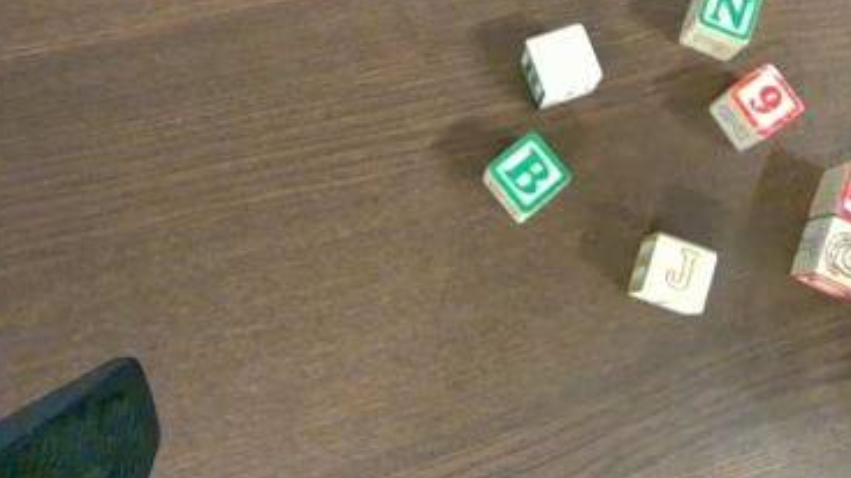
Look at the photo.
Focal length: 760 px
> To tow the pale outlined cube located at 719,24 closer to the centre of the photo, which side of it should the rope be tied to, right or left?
left
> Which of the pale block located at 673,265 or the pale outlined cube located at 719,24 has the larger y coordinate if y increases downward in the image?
the pale block
